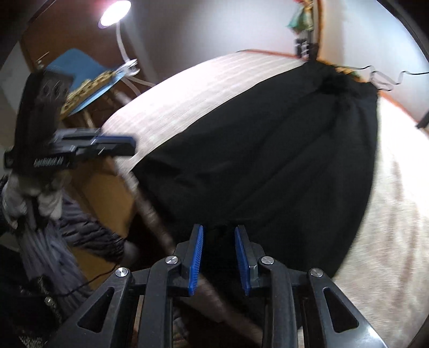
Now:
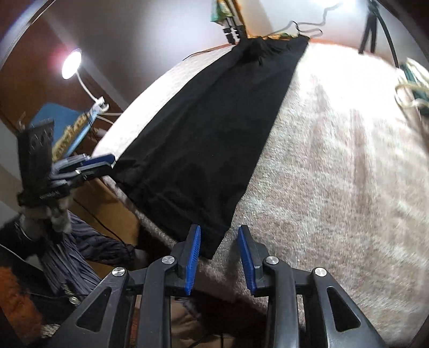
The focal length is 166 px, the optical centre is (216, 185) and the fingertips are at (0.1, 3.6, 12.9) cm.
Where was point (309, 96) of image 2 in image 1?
[390, 173]
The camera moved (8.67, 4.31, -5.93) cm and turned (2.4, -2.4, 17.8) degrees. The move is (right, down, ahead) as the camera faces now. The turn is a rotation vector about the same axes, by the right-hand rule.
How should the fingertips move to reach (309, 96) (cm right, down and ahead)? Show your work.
Same point in image 1: (390, 173)
Lens distortion: too large to triangulate
Depth by eye ≈ 17.4 cm
Right of the camera ≈ 12.6 cm
Down from the camera ≈ -12.0 cm
From the fingertips = (right, down, depth) - fingertips = (12.6, -12.0, 17.4) - (0.1, 3.6, 12.9) = (12.5, -15.6, 4.5) cm
Between the fingers? no
